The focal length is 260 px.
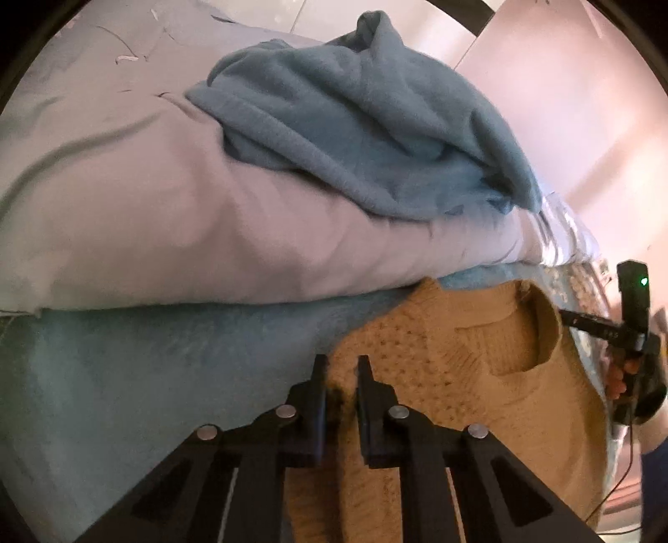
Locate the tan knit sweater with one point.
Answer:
(472, 355)

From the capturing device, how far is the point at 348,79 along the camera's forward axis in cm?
10.1

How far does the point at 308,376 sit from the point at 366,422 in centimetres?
5.5

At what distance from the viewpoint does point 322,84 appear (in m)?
0.100

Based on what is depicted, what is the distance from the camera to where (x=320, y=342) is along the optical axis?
0.447 ft

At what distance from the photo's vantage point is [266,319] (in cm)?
12.9

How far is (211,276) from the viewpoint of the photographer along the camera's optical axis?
0.334 ft

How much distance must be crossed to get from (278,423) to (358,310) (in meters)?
0.095

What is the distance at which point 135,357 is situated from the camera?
0.091m

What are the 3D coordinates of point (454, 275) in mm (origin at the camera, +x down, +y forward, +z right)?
(-16, 207, 102)

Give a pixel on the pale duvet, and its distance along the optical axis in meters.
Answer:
[188, 234], 0.088 meters

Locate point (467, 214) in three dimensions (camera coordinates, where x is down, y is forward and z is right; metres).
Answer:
(-0.066, 0.186, 0.107)

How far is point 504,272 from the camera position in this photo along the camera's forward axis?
24.9cm

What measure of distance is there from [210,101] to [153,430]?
15.6cm

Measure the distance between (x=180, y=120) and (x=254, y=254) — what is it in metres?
0.075

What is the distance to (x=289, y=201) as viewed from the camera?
108mm

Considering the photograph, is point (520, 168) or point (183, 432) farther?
point (520, 168)

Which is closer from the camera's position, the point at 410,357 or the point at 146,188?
the point at 146,188

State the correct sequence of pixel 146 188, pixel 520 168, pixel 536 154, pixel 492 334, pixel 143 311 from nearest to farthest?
pixel 146 188 → pixel 143 311 → pixel 520 168 → pixel 492 334 → pixel 536 154
